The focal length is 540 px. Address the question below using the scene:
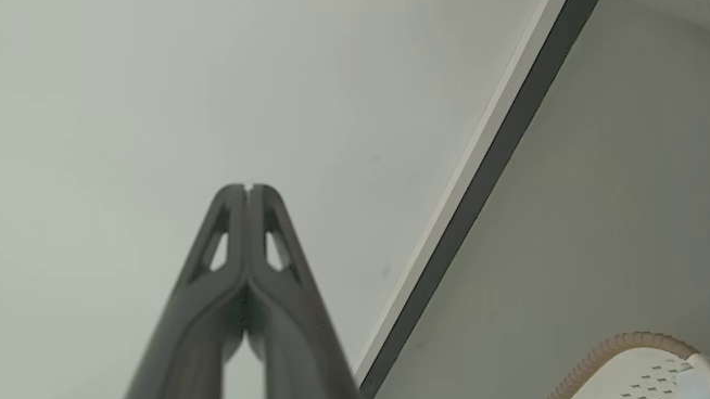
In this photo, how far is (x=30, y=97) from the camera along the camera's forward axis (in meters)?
0.599

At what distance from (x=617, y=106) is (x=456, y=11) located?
215 millimetres

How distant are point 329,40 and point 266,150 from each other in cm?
17.1

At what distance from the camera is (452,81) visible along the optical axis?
0.730 meters

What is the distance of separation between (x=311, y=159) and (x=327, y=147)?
0.028m

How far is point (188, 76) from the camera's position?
634 mm

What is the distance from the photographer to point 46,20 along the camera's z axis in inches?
21.74

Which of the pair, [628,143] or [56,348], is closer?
[628,143]

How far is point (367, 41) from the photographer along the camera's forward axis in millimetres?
668

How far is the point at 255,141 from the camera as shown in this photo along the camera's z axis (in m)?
0.709

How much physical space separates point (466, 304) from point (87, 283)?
591 millimetres

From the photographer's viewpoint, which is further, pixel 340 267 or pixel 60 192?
pixel 340 267

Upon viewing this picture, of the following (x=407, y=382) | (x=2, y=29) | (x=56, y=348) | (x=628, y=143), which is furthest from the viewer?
(x=407, y=382)

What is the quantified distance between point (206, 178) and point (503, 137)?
16.49 inches

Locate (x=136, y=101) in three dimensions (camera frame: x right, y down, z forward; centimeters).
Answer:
(-27.8, -12.5, 63.5)

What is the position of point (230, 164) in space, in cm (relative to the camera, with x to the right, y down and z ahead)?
(-17.3, -4.9, 72.0)

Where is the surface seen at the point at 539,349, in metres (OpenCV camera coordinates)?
(0.224, 0.187, 0.729)

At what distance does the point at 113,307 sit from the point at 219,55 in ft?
1.523

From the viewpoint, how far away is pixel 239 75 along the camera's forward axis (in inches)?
25.62

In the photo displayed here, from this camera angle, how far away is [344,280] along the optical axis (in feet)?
2.931

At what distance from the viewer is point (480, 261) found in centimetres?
85.8

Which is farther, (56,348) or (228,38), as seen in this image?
(56,348)

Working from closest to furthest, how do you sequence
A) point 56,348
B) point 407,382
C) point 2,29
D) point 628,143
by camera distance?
point 2,29
point 628,143
point 56,348
point 407,382
